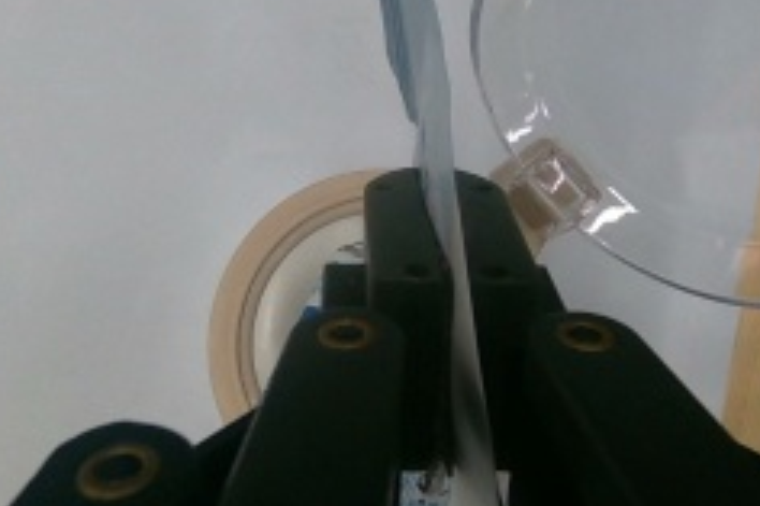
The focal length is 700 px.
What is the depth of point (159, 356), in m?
0.24
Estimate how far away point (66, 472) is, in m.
0.06
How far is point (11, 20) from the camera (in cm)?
24.6
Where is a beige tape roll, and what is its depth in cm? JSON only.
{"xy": [317, 217], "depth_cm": 15.8}
